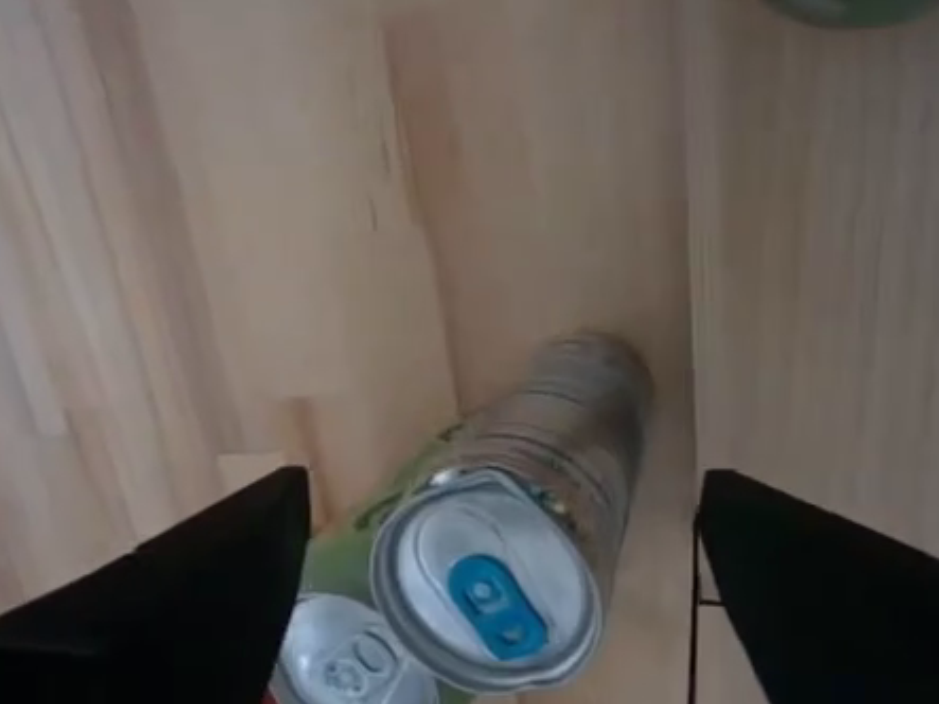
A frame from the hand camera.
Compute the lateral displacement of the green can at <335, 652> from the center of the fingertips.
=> 1.6 in to the left
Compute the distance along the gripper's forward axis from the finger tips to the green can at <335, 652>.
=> 2.1 in
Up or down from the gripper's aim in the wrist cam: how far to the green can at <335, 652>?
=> 3.0 in down
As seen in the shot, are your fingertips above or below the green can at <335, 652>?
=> Above
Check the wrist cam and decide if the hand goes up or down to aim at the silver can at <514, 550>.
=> Down
